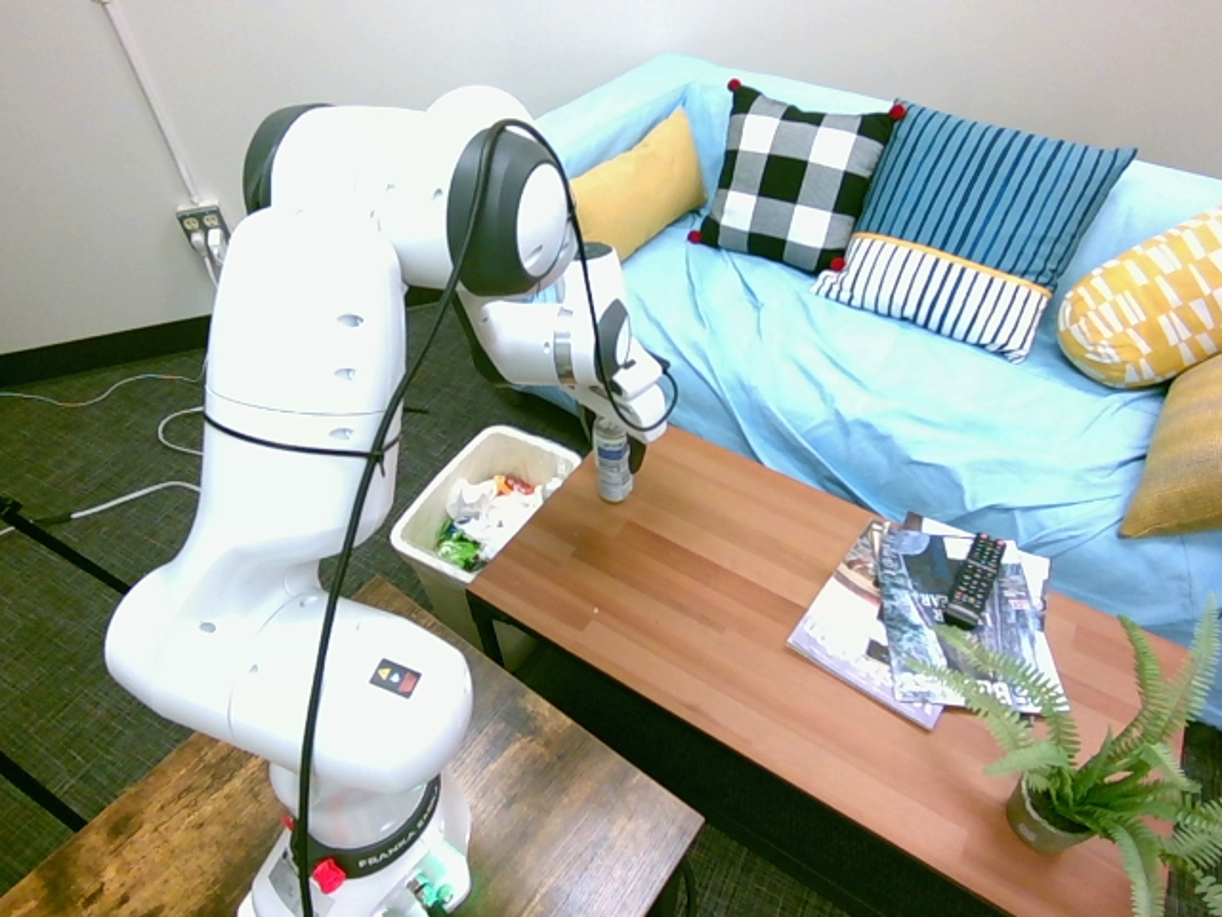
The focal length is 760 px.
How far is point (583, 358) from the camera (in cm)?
85.1
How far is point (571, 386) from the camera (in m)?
1.091
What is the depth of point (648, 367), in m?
0.969
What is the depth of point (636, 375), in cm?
96.1
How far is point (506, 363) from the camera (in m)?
0.870
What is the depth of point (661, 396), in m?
0.988
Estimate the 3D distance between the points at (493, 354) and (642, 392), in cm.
21.1
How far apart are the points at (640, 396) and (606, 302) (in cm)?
14.7
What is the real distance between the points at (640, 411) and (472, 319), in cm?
27.3
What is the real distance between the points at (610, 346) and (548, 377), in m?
0.081
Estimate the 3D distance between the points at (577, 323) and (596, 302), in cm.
3.6
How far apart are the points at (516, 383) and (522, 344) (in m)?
0.055
